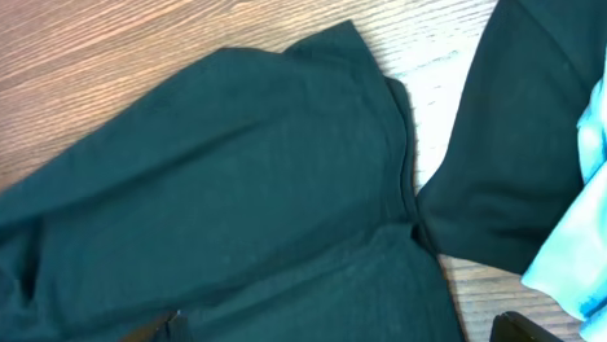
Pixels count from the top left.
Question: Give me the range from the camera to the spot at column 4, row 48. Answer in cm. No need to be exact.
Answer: Around 43cm

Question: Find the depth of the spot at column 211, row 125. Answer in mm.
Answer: Around 338mm

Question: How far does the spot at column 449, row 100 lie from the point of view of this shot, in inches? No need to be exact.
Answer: Around 11in

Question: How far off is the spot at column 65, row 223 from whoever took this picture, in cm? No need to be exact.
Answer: Around 39cm

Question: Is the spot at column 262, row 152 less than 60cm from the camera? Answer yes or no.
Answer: Yes

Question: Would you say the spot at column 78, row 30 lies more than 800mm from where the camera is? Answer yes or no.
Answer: No

